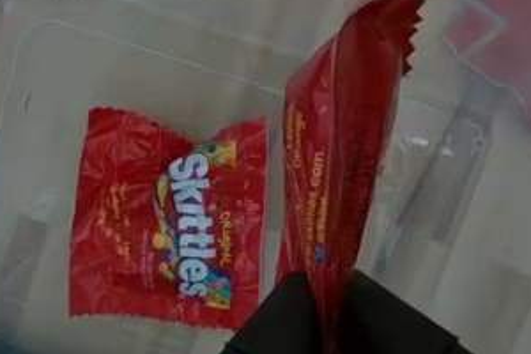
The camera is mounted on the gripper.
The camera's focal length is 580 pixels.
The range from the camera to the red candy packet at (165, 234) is 0.206 m.
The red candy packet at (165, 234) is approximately 0.069 m in width.
